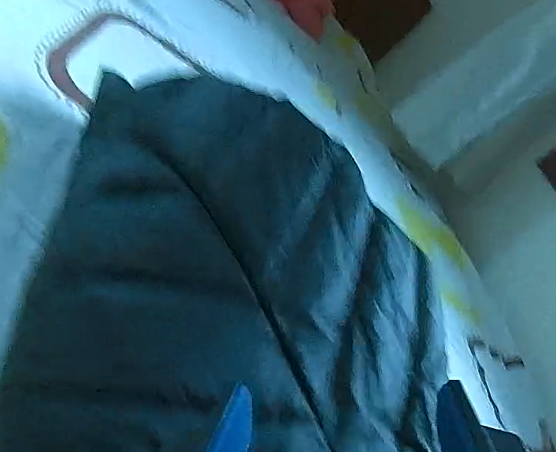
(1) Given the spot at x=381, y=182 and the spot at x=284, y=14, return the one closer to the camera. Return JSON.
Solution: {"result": "spot at x=381, y=182"}
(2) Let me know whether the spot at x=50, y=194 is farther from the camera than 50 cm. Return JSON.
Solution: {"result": false}
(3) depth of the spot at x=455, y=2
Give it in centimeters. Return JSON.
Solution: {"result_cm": 169.1}
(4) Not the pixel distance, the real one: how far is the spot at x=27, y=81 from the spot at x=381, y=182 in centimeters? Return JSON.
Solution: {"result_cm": 67.6}
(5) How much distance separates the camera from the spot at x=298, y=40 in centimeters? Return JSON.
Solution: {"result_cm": 112.6}
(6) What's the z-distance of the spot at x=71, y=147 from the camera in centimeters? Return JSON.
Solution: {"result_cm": 31.6}
